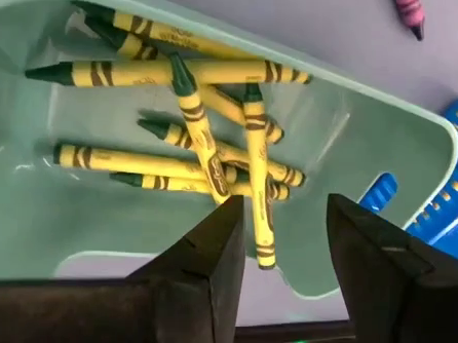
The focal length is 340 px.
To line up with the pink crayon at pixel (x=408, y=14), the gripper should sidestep right.
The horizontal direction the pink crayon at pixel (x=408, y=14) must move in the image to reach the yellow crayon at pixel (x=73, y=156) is left.
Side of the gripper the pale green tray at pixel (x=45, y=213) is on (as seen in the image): left
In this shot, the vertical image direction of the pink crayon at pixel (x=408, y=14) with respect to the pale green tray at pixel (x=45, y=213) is up.
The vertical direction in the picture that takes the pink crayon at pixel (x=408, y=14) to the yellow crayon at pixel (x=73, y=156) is down.
